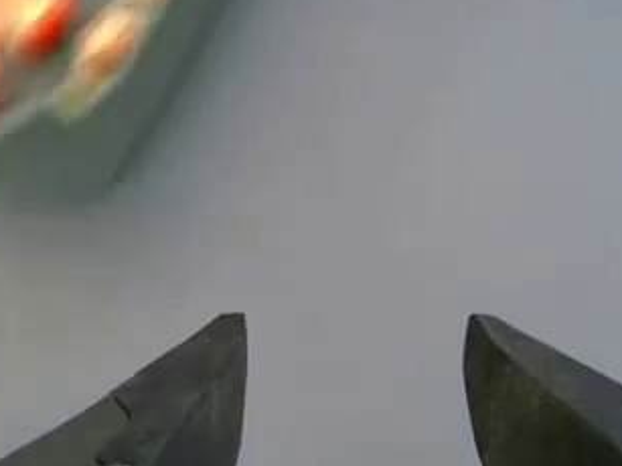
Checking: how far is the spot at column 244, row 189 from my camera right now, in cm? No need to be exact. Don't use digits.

twenty-four centimetres

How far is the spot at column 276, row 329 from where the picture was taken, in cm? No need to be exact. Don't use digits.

twenty-two centimetres

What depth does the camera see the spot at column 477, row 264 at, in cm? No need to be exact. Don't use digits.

twenty-two centimetres

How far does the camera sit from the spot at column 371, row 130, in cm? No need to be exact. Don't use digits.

twenty-four centimetres

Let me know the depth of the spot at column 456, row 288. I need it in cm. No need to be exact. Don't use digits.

twenty-two centimetres

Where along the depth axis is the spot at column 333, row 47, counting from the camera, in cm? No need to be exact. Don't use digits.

twenty-six centimetres

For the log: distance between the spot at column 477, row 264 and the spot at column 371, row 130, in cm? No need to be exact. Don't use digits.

six centimetres

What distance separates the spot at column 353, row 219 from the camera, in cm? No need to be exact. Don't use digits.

twenty-three centimetres

